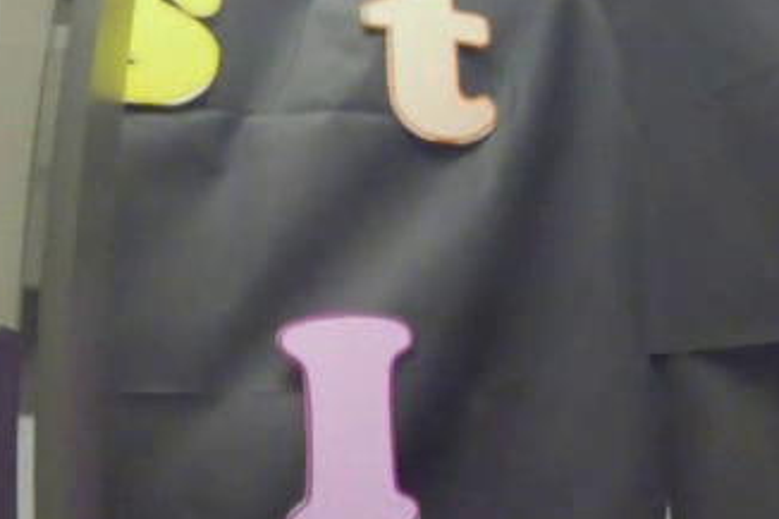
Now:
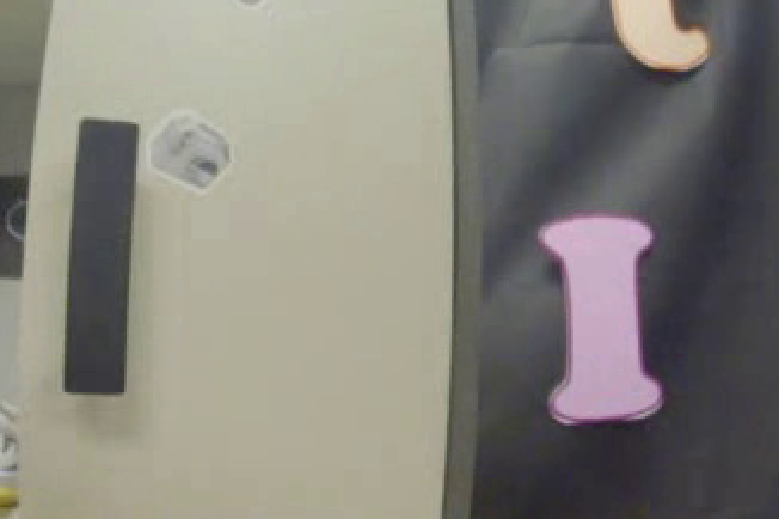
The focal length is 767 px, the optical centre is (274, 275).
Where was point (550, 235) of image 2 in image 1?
[291, 337]
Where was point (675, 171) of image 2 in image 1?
[443, 259]
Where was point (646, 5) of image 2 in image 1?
[427, 68]
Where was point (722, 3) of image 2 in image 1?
[517, 67]
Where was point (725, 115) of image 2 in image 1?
[507, 196]
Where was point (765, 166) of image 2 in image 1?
[551, 252]
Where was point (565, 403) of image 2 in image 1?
out of view
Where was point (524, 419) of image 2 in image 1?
out of view
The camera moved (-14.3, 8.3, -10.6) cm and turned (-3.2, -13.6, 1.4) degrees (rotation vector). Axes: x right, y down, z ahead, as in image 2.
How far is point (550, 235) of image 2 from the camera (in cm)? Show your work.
Match in image 1: (291, 337)
Lens distortion: too large to triangulate
Depth by eye ≈ 93.1 cm
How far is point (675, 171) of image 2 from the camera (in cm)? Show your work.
Match in image 1: (443, 259)
Lens distortion: too large to triangulate
Depth by eye ≈ 91.1 cm
